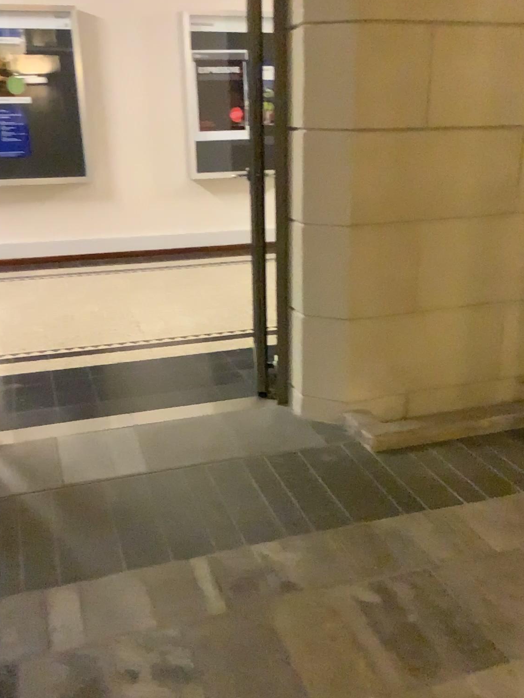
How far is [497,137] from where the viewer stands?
10.5 ft

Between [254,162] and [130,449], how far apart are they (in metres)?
1.43

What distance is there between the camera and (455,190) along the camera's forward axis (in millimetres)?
3230

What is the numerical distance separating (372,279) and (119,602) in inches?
68.7

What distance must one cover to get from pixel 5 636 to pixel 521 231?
272 cm

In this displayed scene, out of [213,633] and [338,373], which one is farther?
[338,373]

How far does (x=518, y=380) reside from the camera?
3.64 metres

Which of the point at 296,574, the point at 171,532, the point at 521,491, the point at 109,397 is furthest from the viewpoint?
the point at 109,397

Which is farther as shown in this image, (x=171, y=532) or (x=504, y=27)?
(x=504, y=27)

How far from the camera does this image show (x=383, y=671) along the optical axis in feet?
6.32

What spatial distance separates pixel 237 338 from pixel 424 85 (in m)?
2.13

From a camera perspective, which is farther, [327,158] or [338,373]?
[338,373]

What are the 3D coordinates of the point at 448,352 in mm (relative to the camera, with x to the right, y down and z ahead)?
(892, 18, 3483)

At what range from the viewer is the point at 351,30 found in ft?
9.46

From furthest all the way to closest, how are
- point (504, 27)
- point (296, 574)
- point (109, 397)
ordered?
point (109, 397)
point (504, 27)
point (296, 574)

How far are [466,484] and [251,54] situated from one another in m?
2.06

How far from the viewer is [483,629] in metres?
2.07

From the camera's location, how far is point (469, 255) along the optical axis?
336 cm

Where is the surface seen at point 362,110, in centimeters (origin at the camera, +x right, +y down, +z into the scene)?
(41, -96, 298)

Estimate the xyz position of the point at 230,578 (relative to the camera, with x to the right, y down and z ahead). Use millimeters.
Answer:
(-100, 729, 2321)

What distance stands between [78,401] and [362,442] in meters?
1.48

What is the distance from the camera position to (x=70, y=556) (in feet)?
7.99

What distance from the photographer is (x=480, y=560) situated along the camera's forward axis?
2396 mm
